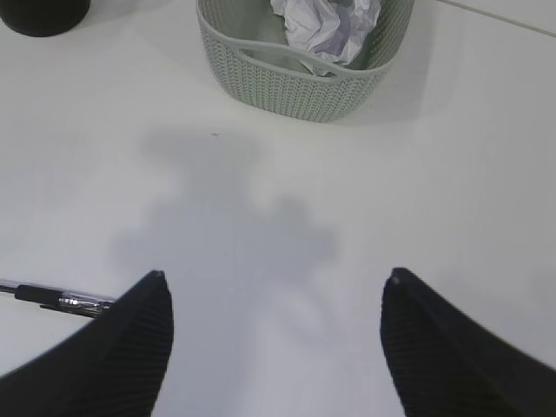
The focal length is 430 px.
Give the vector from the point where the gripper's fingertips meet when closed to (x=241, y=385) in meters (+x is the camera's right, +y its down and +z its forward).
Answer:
(-0.025, 0.106, 0.171)

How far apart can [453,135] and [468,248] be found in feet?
0.34

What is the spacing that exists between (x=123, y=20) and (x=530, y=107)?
0.39 meters

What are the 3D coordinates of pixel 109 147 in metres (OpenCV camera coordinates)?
(-0.140, -0.037, 0.350)

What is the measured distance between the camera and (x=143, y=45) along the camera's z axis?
1.283 feet

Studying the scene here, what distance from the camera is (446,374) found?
80 mm

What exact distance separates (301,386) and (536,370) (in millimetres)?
249

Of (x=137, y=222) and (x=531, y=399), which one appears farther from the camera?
(x=137, y=222)

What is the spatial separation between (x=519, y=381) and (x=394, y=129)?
33.2 cm

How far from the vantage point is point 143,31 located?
0.40 metres

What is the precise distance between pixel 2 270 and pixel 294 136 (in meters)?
0.24

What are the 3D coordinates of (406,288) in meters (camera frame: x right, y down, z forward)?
(0.030, 0.023, 0.102)

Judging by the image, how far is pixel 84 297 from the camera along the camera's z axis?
0.989 feet

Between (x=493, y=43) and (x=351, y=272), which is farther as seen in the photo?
(x=493, y=43)

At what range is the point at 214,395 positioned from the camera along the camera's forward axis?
288mm

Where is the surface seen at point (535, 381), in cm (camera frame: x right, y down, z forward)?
(4.0, 3.0, 6.7)

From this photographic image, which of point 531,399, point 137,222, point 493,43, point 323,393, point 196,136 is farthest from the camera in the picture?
point 493,43

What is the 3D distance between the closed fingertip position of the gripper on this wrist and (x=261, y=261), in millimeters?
207

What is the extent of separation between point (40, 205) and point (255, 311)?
0.598 feet

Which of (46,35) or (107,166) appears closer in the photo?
(107,166)

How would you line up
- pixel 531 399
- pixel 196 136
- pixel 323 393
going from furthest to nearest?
pixel 196 136
pixel 323 393
pixel 531 399

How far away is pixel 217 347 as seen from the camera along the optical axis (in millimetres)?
300

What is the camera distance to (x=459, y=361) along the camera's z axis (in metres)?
0.07

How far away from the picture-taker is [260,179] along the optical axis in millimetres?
351

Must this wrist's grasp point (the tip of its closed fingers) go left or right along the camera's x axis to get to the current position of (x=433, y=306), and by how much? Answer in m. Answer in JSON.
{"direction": "right", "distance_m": 0.035}

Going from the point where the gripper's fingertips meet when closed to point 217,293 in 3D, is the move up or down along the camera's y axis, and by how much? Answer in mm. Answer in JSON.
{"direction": "down", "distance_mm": 49}

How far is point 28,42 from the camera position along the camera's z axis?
1.251 feet
